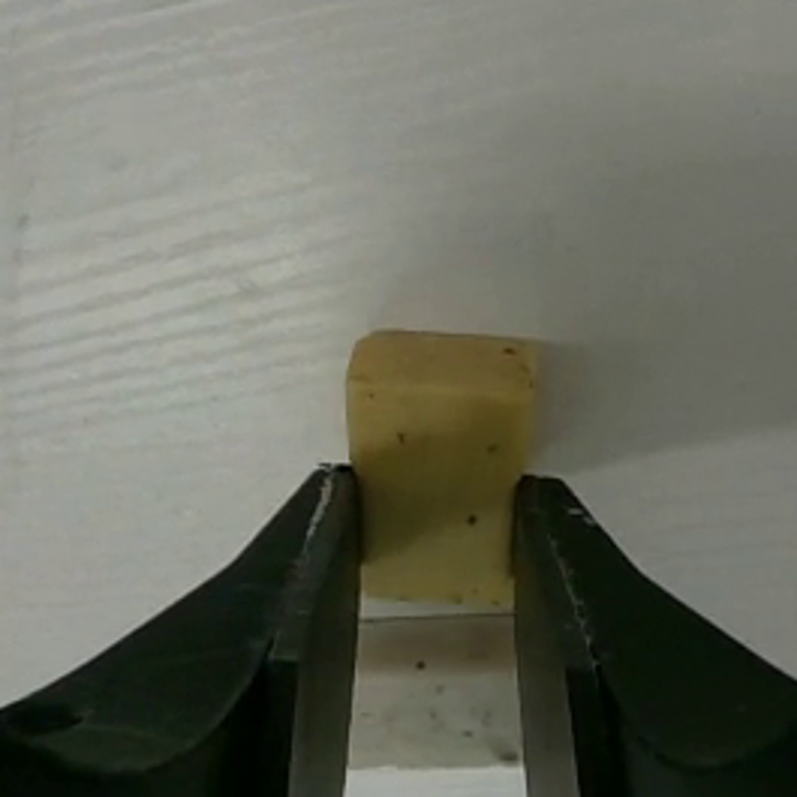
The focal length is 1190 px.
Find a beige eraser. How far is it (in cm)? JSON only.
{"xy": [446, 407], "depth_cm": 13.6}
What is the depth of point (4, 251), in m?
0.144
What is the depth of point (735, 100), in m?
0.126
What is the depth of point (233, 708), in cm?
7.5
